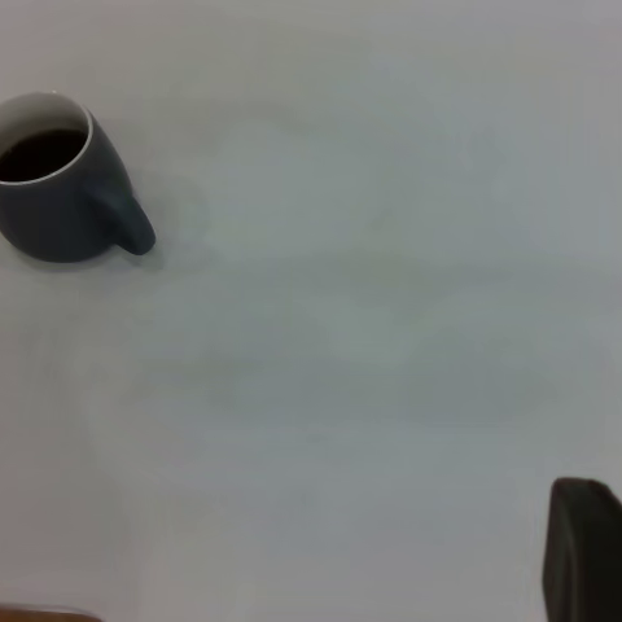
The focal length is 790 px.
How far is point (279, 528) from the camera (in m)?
0.472
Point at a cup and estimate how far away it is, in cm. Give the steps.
Position in the image: (69, 197)
Edges: (13, 98), (87, 257)
Size in the image = sqrt((87 - 13)^2 + (257 - 98)^2) = 175 px
Actual size: about 11.4 cm
Depth = focal length * actual size / size in the image = 790 * 11.4 / 175 = 51.5 cm
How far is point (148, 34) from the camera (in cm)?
67.7
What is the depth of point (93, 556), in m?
0.463
